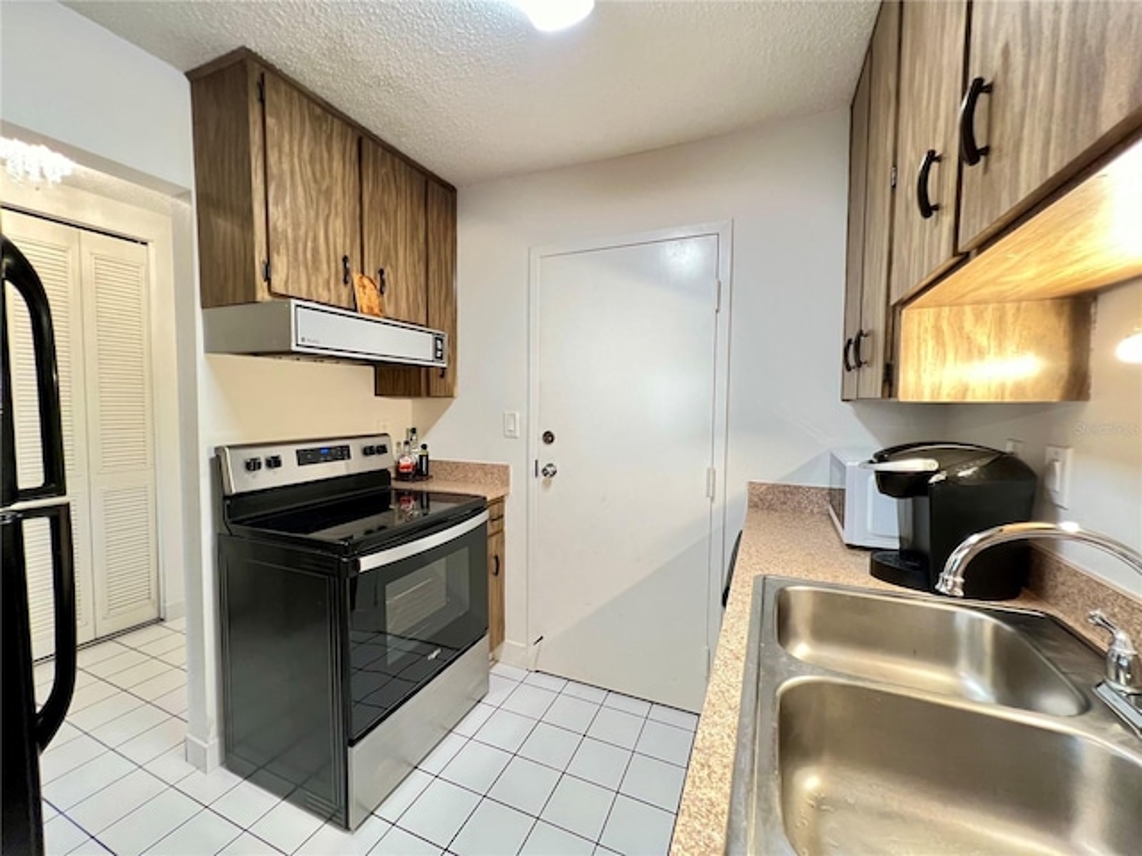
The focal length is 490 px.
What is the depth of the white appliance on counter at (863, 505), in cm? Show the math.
Opposite edges: (863, 448), (863, 548)
Physical size ≈ 29.0 cm
Size in pixels = 548 - 448 = 100 px
Depth = focal length · physical size / size in pixels = 490 · 29.0 / 100 = 142.1 cm
